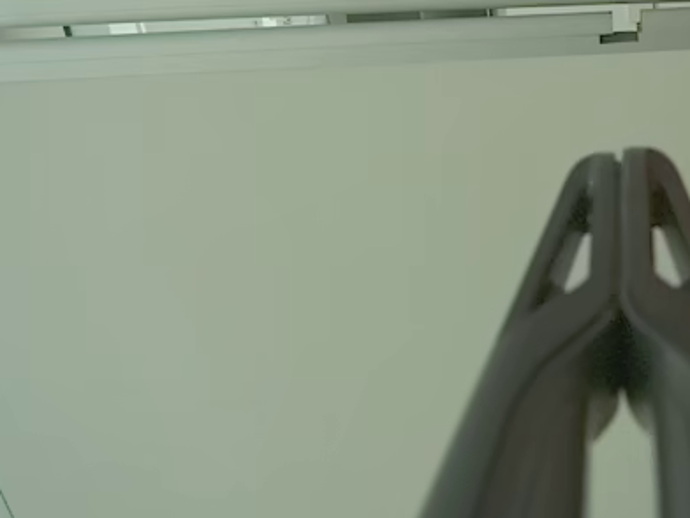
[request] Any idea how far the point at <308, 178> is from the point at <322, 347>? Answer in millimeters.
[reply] About 144 mm
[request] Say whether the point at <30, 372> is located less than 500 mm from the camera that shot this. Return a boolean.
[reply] False
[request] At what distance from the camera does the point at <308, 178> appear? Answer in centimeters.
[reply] About 55.5 cm
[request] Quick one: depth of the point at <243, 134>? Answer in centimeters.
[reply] About 55.5 cm
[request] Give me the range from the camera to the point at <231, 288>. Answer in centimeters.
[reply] About 64.6 cm
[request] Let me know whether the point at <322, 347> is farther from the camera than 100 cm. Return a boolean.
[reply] False
